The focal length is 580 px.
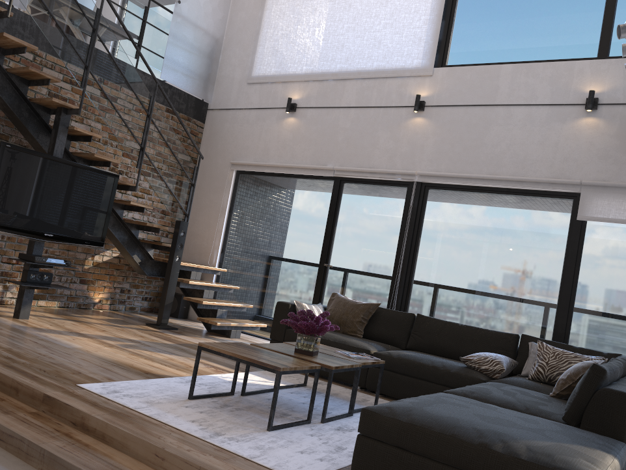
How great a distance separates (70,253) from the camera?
6542 millimetres

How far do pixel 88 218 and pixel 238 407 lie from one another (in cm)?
295

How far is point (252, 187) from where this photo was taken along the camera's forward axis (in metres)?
7.46

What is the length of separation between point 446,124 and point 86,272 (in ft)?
14.4

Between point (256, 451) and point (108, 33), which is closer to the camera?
point (256, 451)

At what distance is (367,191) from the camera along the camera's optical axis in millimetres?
6554

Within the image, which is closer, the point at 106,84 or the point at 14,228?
the point at 14,228

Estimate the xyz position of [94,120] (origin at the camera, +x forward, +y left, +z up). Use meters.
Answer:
(6.61, 2.50, 1.31)

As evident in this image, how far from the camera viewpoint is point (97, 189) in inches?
222

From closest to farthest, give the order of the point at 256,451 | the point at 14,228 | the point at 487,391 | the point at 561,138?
1. the point at 256,451
2. the point at 487,391
3. the point at 14,228
4. the point at 561,138

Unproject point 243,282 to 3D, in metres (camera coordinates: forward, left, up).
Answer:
(7.31, 0.89, -0.61)

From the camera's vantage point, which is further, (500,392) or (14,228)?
(14,228)

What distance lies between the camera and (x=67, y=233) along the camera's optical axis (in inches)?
214

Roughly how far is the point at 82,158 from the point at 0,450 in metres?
3.77

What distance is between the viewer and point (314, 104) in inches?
277

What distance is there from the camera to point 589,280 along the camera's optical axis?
17.0ft

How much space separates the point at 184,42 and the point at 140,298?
3354mm

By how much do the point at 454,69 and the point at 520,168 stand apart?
1.33 meters

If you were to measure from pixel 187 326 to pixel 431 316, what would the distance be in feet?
9.51

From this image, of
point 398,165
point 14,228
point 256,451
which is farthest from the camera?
point 398,165

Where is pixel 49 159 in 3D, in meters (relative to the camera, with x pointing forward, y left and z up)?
(5.20, 2.37, 0.68)

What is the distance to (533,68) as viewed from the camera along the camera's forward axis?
5653 millimetres

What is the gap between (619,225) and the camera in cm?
511
